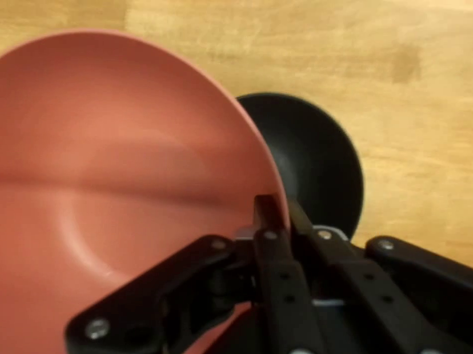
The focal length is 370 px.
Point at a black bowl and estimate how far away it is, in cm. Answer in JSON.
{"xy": [322, 160], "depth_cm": 35.3}
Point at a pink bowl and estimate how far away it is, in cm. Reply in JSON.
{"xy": [127, 150], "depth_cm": 21.4}
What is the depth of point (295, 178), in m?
0.37
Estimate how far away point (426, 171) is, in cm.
38.7
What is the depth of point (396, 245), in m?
0.12
